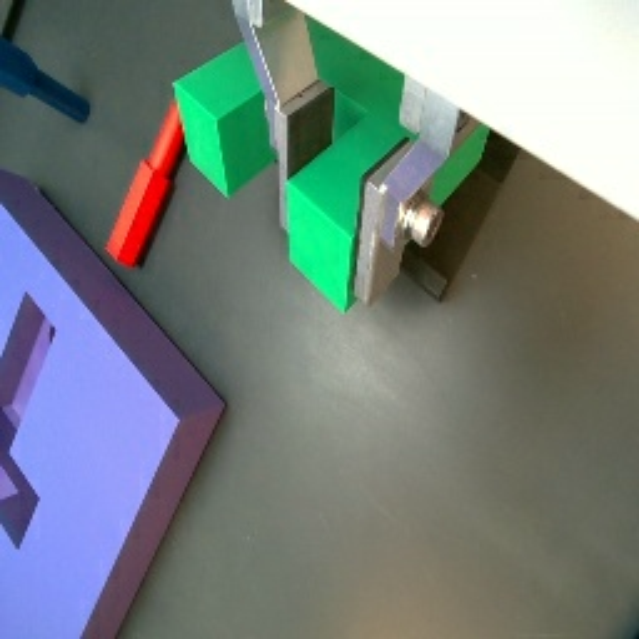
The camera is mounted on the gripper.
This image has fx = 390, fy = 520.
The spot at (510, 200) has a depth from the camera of 21.4 cm.
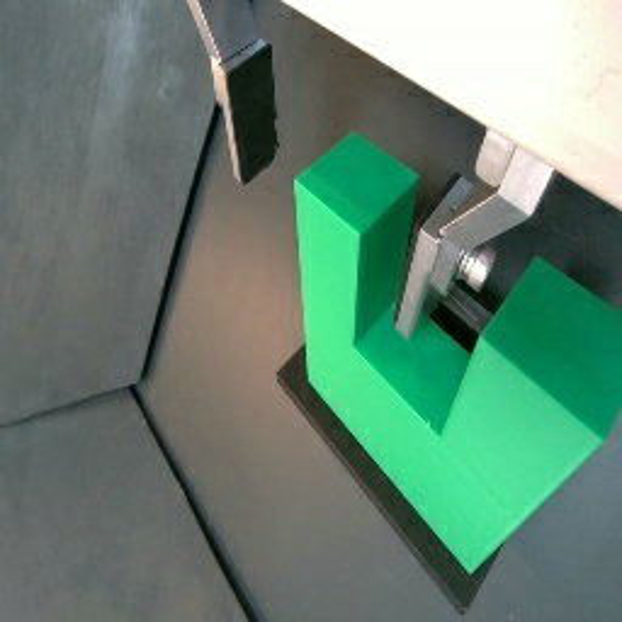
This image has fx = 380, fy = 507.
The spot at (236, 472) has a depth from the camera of 28.5 cm.
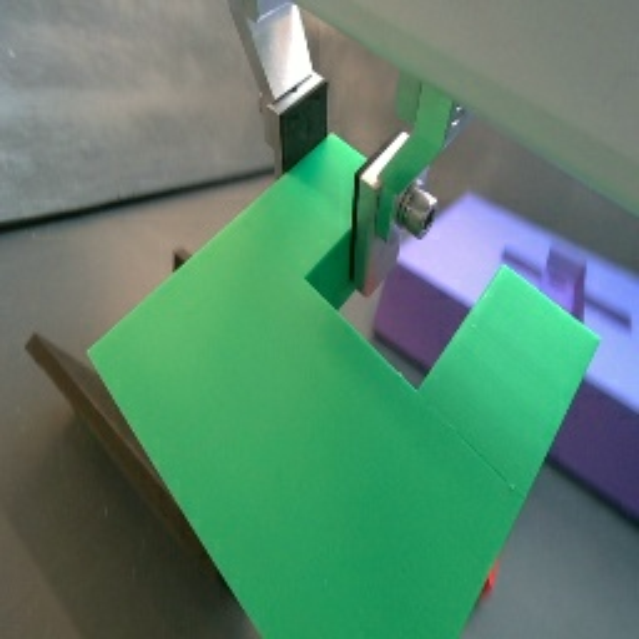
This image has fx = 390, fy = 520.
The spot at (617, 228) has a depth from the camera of 45.4 cm.
